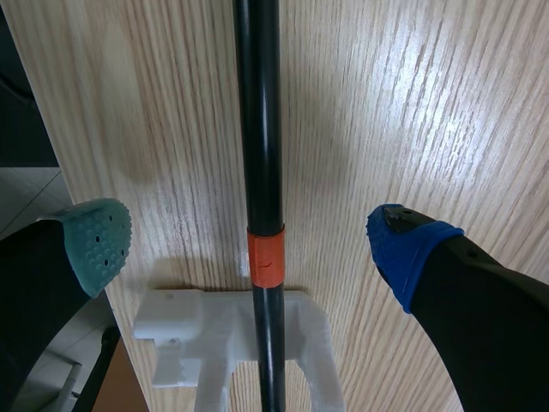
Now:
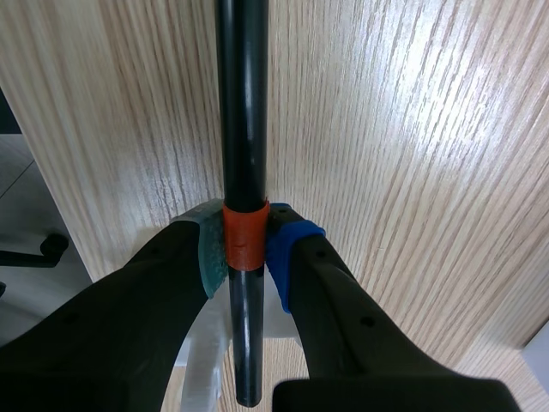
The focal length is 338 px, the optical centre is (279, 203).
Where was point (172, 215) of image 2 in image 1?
[186, 246]
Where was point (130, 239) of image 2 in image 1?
[148, 268]
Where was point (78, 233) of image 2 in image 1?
hidden
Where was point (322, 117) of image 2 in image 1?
[318, 164]
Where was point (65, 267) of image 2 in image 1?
hidden
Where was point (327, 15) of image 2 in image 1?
[320, 85]
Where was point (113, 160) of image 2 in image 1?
[138, 200]
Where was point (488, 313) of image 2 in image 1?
hidden
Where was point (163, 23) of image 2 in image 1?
[187, 92]
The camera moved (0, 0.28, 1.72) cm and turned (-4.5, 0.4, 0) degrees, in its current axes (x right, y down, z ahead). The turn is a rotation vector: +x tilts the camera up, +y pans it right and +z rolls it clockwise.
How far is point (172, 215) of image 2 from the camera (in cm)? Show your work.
In image 1: (186, 246)
Lens distortion: small
With the camera's turn undone = (186, 246) rotated by (4.5, -0.4, 0) degrees = (184, 219)
Parallax in x = 184 - 172 = 12 px
Pixels from centre = 184 - 279 = -95 px
Depth = (focal length * move right - pixels from centre * move ahead) / parallax = (338 * 0 - (-95) * 1.72) / 12 = (0 - (-163.4)) / 12 = 163.4 / 12 = 13.6 cm
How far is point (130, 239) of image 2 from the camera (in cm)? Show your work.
In image 1: (148, 268)
Lens distortion: small
With the camera's turn undone = (148, 268) rotated by (4.5, -0.4, 0) degrees = (147, 241)
Parallax in x = 147 - 130 = 17 px
Pixels from centre = 147 - 279 = -132 px
Depth = (focal length * move right - pixels from centre * move ahead) / parallax = (338 * 0 - (-132) * 1.72) / 17 = (0 - (-227.04)) / 17 = 227.04 / 17 = 13.4 cm
